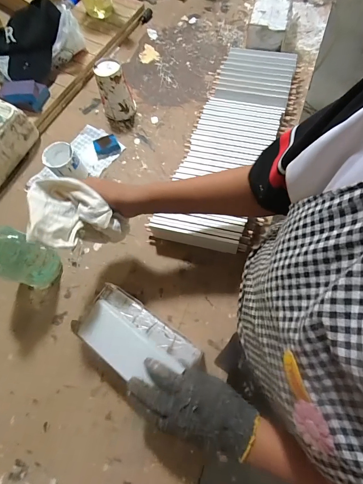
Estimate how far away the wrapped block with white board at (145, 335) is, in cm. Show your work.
Endpoints: (103, 288), (198, 362)
Actual size ≈ 19.4 cm
Size in the image = √((198 - 103)² + (362 - 288)²) = 120 px
Focal length ≈ 290 px
Distance = focal length · actual size / size in the image = 290 · 19.4 / 120 = 46.9 cm
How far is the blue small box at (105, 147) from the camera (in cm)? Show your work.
Endpoints: (94, 150), (119, 142)
Actual size ≈ 6.2 cm
Size in the image = √((119 - 94)² + (150 - 142)²) = 26 px
Distance = focal length · actual size / size in the image = 290 · 6.2 / 26 = 69.2 cm
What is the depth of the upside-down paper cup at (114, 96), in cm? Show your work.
Endpoints: (103, 60), (125, 124)
Actual size ≈ 16.3 cm
Size in the image = √((125 - 103)² + (124 - 60)²) = 68 px
Distance = focal length · actual size / size in the image = 290 · 16.3 / 68 = 69.5 cm
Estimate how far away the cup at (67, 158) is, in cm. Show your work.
Endpoints: (43, 163), (82, 164)
Actual size ≈ 8.6 cm
Size in the image = √((82 - 43)² + (164 - 163)²) = 39 px
Distance = focal length · actual size / size in the image = 290 · 8.6 / 39 = 63.9 cm
